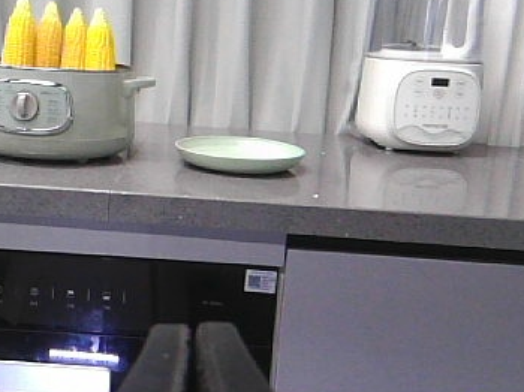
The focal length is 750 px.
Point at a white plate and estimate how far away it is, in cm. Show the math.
Location: (283, 156)
Edge pixels: (181, 154), (304, 154)
Apparent size = 304 − 181 = 123 px
Real size ≈ 17.8 cm
Depth = focal length × real size / apparent size = 750 × 17.8 / 123 = 108.5 cm
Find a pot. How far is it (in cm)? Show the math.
Location: (38, 112)
Edge pixels: (51, 159), (56, 69)
Apparent size = √((56 − 51)² + (159 − 69)²) = 90 px
Real size ≈ 12.3 cm
Depth = focal length × real size / apparent size = 750 × 12.3 / 90 = 102.5 cm
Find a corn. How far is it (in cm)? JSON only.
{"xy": [18, 53], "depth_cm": 114.0}
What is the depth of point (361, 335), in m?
0.975
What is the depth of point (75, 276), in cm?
97.2
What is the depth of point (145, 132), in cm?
141.4
